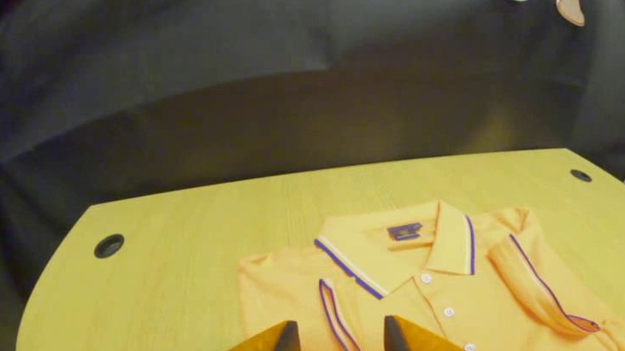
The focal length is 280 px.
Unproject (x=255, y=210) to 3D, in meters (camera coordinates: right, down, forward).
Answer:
(-0.078, 0.053, 0.363)

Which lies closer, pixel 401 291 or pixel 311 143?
pixel 401 291

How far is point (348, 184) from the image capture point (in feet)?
1.332

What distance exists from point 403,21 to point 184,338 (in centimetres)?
51.3

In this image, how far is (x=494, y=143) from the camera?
1.521ft

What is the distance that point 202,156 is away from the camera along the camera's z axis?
1.416 feet

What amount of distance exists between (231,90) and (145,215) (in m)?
0.256

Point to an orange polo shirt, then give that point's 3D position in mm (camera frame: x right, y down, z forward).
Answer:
(468, 300), at (133, 120, 184)

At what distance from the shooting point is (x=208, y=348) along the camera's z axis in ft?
0.567

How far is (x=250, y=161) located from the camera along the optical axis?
44.5 cm

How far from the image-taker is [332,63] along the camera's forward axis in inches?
14.89

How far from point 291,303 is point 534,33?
653 millimetres

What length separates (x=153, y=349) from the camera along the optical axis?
0.166 m

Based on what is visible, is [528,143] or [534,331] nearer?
[534,331]

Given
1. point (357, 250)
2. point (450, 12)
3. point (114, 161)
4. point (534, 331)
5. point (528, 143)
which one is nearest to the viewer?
point (534, 331)

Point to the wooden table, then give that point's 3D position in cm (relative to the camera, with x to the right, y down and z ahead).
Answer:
(168, 274), at (-16.5, 12.0, 25.9)

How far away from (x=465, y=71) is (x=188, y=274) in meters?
0.525

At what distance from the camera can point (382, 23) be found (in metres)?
0.338

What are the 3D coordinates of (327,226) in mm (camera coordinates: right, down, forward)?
(16, 65, 300)
